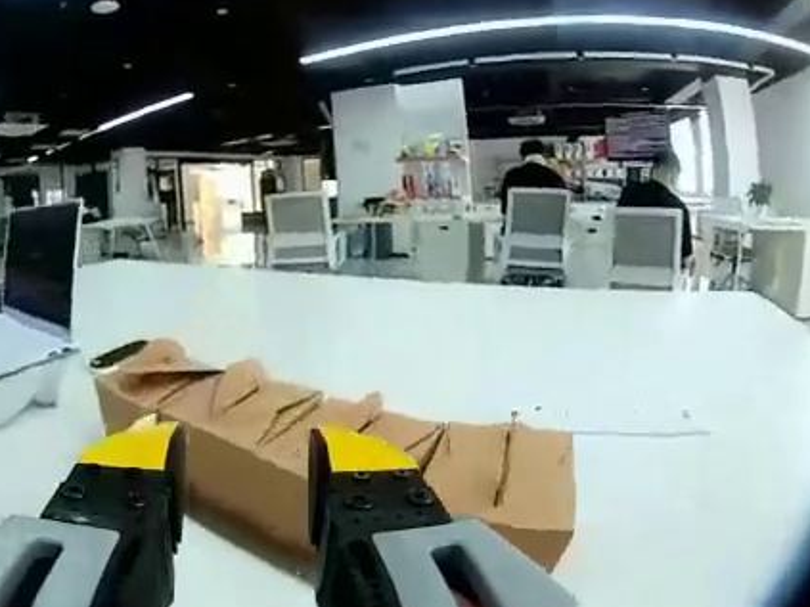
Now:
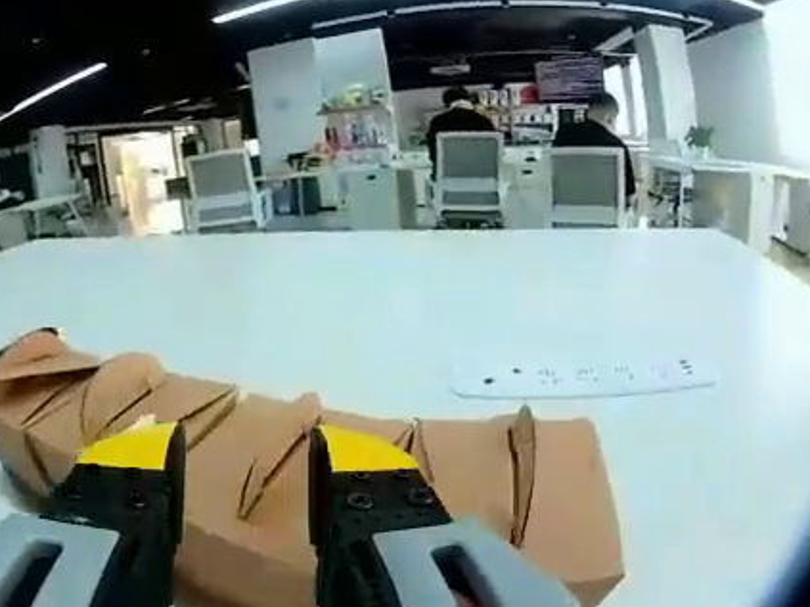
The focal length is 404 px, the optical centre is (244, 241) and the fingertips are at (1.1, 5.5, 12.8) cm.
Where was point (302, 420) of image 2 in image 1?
[365, 414]
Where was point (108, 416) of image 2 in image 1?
[225, 405]
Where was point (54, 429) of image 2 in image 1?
[182, 411]
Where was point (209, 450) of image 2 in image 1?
[295, 436]
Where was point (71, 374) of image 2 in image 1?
[192, 373]
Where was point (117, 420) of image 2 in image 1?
[232, 409]
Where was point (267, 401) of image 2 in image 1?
[340, 402]
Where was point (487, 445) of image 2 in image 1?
[489, 444]
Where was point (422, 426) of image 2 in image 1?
[450, 428]
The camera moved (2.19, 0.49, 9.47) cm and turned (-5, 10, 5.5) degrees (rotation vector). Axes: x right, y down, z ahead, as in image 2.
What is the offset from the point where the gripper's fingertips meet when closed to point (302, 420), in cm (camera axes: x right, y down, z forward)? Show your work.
In image 1: (365, 414)
Lens distortion: too large to triangulate
Depth by eye ≈ 18.4 cm
Right of the camera ≈ 2.8 cm
Down from the camera ≈ 8.8 cm
Offset = (right, down, depth) − fingertips = (2.8, 8.8, 18.4) − (1.1, 5.5, 12.8) = (1.7, 3.3, 5.6) cm
Between the fingers? no
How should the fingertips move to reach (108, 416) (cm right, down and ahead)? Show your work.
In image 1: (225, 405)
Lens distortion: too large to triangulate
Depth by eye ≈ 20.0 cm
Right of the camera ≈ -7.6 cm
Down from the camera ≈ 9.7 cm
Offset = (right, down, depth) − fingertips = (-7.6, 9.7, 20.0) − (1.1, 5.5, 12.8) = (-8.7, 4.2, 7.2) cm
Between the fingers? no
